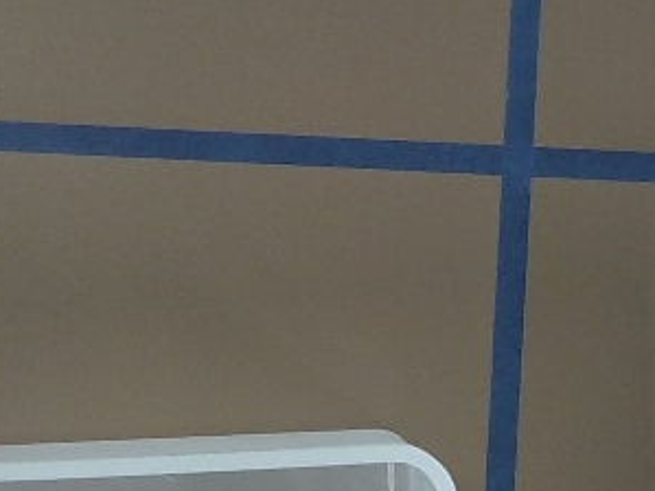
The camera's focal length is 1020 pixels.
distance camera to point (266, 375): 13in
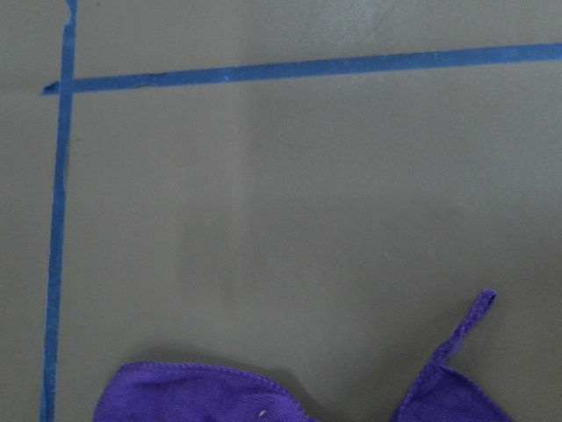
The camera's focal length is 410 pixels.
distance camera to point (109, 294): 10in
